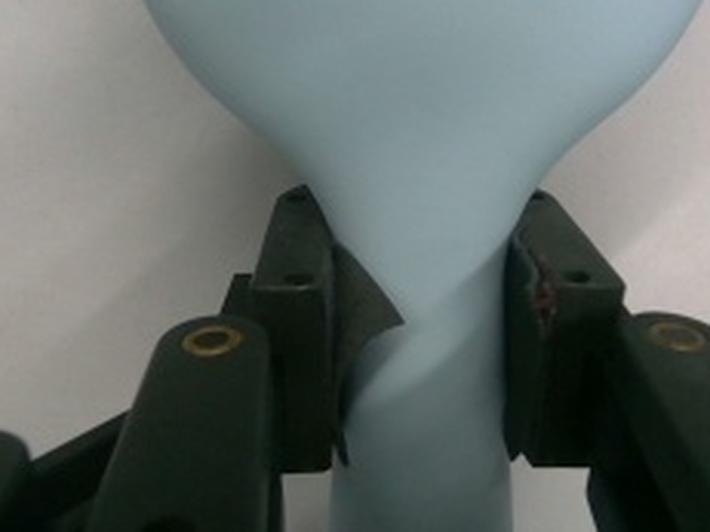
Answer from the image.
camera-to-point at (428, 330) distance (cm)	9
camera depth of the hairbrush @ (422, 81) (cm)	7
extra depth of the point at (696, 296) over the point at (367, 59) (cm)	5
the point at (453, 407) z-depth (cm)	9
